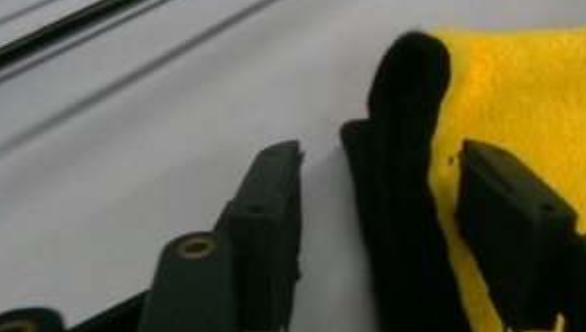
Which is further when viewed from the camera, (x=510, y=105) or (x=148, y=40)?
(x=148, y=40)

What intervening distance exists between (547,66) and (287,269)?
3.50 inches

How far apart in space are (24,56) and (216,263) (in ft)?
0.35

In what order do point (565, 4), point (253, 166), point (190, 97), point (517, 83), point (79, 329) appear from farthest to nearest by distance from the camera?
point (565, 4) → point (190, 97) → point (517, 83) → point (253, 166) → point (79, 329)

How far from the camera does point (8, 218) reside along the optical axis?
0.12 meters

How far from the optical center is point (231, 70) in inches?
5.36

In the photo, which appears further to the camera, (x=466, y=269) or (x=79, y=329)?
(x=466, y=269)

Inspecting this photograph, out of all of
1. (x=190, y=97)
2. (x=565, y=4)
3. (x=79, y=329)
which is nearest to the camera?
(x=79, y=329)

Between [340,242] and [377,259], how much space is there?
1.2 cm

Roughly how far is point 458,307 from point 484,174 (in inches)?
1.14

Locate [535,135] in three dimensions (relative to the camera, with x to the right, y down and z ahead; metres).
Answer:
(0.066, -0.008, 0.110)

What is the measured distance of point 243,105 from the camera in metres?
0.13

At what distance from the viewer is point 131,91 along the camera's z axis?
13.1cm

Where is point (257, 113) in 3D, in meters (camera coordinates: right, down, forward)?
(-0.010, -0.016, 0.131)

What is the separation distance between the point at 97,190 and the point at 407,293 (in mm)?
84

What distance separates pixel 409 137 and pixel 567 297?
4.7 centimetres

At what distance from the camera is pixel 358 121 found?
0.432 feet

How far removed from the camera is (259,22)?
144 millimetres

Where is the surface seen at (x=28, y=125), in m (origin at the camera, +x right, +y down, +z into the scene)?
(-0.072, -0.011, 0.125)

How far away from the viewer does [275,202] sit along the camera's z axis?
75 millimetres

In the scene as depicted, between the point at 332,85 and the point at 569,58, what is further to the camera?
the point at 332,85

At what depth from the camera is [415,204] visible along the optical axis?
0.313 ft

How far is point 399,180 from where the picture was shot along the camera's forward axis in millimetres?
98
